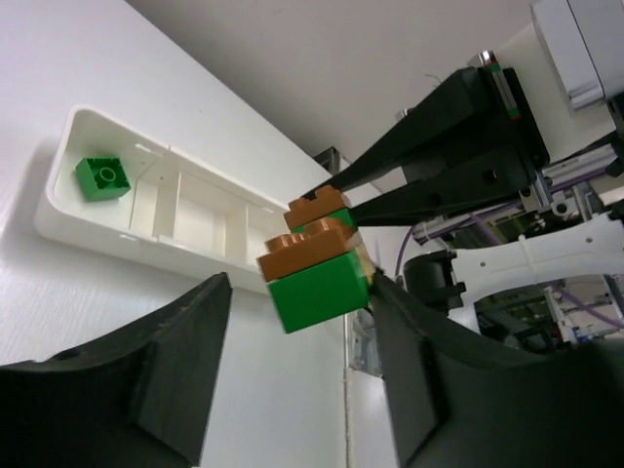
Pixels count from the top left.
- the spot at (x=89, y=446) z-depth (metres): 0.060
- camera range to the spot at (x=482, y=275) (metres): 0.477
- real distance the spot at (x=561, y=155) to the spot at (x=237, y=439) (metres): 0.349
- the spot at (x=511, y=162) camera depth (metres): 0.175
